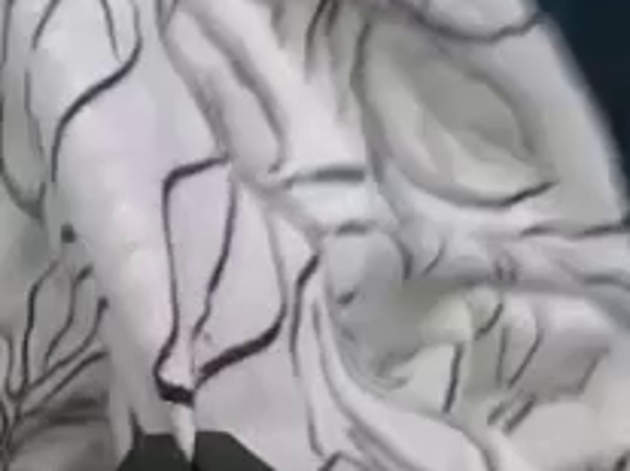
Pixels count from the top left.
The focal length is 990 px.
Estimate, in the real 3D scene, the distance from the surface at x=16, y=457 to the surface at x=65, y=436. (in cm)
1.4 cm
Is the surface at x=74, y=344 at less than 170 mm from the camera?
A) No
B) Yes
A
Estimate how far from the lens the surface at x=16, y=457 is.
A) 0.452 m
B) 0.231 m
B
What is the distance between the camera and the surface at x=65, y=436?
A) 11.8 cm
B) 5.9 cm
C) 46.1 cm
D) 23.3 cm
D
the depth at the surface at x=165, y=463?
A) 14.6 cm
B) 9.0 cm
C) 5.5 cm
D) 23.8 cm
B
